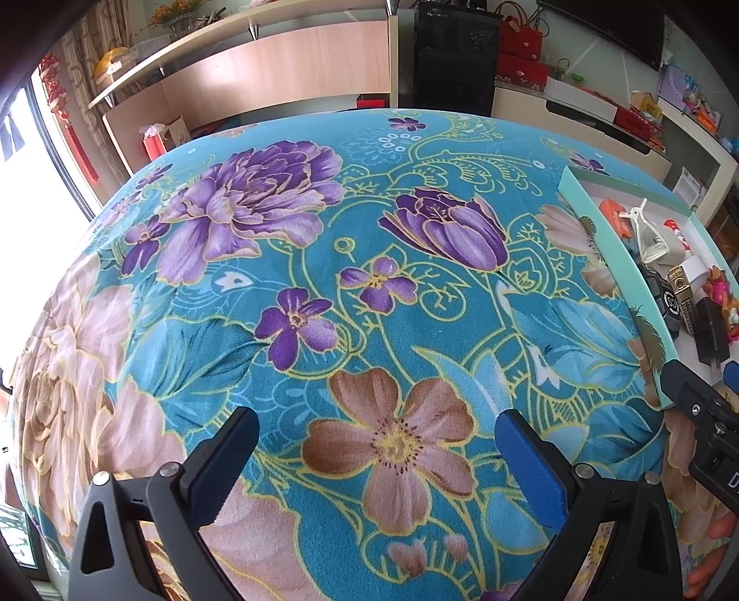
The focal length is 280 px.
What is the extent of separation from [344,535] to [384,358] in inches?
3.32

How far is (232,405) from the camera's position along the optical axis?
0.122 m

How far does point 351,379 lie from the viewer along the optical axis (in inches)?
5.16

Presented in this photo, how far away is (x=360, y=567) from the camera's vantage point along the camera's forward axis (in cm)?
8.6

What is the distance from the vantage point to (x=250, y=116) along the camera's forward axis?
1186 millimetres

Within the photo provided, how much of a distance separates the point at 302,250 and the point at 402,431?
4.98 inches

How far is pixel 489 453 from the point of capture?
0.110 meters

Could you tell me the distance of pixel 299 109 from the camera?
1178 mm

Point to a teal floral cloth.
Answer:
(324,278)

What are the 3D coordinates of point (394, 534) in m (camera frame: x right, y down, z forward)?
(0.008, 0.086, 0.094)

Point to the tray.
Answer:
(636,290)

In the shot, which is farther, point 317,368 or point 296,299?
point 296,299

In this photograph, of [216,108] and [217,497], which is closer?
[217,497]

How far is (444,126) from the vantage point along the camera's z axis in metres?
0.268

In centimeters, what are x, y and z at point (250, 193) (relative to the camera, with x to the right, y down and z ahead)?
(-11.3, -12.0, 21.9)

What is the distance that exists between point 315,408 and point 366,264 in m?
0.090

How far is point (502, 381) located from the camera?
0.127m

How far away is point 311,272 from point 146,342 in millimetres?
123
